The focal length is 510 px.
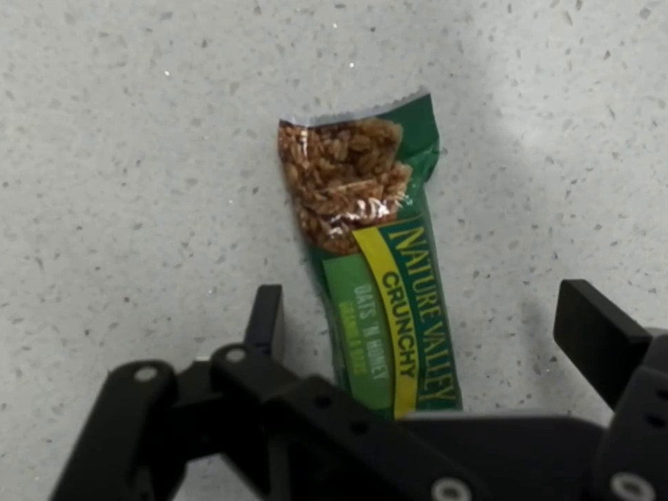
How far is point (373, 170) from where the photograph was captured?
15.6cm

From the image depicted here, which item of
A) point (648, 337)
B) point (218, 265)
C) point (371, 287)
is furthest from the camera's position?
point (218, 265)

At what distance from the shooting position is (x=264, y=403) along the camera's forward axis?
9.5 centimetres

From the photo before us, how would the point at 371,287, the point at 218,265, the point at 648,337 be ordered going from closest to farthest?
the point at 648,337
the point at 371,287
the point at 218,265

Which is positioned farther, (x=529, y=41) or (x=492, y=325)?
(x=492, y=325)

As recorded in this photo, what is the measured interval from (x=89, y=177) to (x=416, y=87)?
114 millimetres

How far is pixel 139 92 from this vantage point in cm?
16.5

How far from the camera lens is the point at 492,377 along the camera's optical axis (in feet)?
0.632

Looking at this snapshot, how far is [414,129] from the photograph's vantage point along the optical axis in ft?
0.516

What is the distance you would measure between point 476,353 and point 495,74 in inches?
3.89

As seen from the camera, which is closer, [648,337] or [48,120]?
[648,337]

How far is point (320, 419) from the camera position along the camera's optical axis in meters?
0.085

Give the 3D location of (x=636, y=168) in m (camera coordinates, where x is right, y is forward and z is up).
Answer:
(0.104, 0.177, 0.028)

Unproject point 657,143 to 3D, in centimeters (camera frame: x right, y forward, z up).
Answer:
(11.0, 17.5, 3.7)

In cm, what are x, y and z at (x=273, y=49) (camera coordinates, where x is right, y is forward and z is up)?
(-2.0, 16.3, 6.5)

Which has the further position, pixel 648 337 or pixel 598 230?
pixel 598 230

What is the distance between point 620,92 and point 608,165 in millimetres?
24

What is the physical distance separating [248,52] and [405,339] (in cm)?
10.5

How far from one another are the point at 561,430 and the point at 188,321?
0.130 metres

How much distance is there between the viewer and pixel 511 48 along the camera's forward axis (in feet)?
0.546

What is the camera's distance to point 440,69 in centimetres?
16.7

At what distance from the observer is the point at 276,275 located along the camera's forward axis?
7.09 inches
